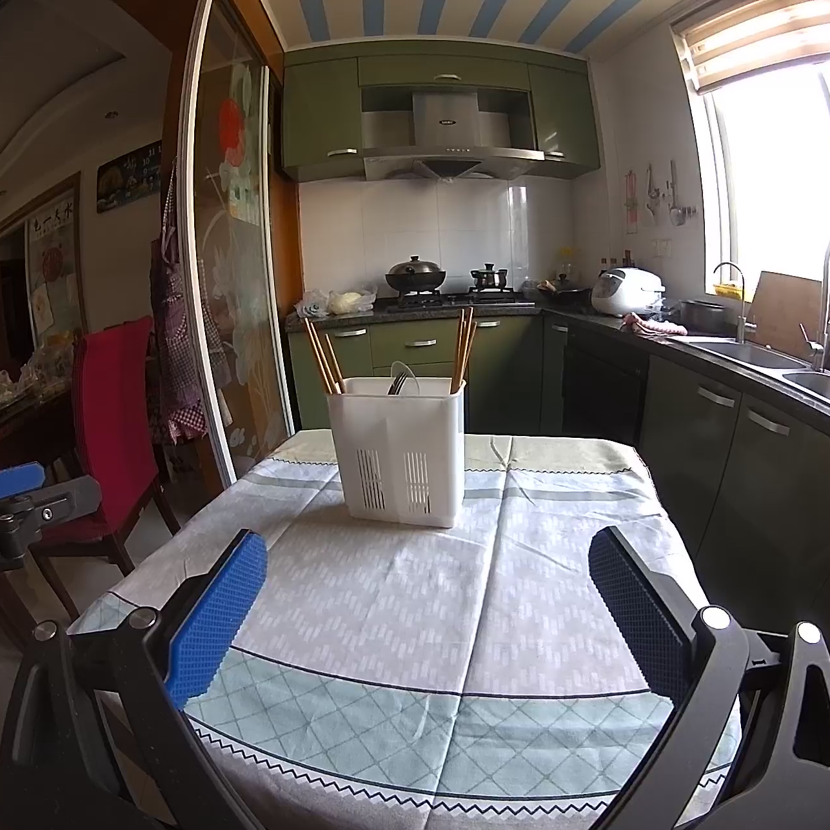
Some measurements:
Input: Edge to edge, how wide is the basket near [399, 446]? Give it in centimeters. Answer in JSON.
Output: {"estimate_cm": 14.0}
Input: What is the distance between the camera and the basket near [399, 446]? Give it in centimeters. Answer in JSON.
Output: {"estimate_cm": 40.9}
